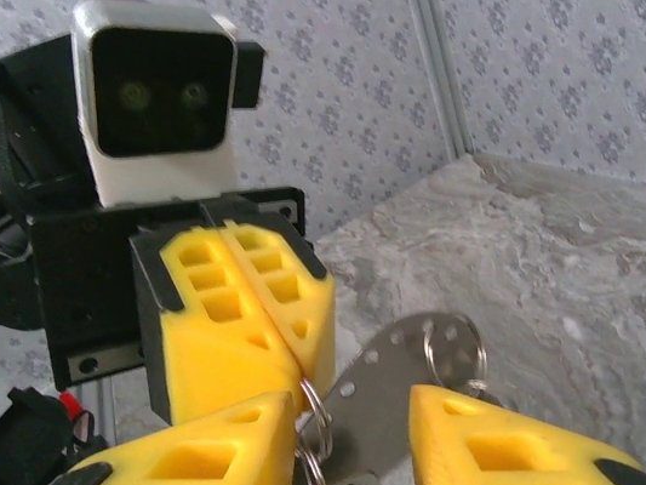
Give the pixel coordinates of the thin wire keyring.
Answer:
(318, 399)

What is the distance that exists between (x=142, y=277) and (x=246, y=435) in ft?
0.252

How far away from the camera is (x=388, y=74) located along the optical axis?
0.834 metres

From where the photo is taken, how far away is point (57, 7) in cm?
60.7

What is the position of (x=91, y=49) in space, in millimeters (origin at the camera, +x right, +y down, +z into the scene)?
(-63, -52, 129)

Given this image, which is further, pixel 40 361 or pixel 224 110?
pixel 40 361

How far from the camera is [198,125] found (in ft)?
0.527

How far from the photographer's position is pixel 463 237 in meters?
0.655

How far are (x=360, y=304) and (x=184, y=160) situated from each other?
1.534 feet

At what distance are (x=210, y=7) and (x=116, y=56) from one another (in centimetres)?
63.1

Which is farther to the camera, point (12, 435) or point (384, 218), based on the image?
point (384, 218)

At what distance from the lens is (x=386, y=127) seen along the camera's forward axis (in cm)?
86.3

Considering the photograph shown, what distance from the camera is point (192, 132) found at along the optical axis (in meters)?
0.161

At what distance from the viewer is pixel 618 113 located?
60.9cm

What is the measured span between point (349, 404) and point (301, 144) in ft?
2.347

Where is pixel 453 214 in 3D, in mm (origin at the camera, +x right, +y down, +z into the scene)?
(201, -44, 714)

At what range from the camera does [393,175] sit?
900 mm

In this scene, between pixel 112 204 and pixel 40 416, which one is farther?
pixel 40 416
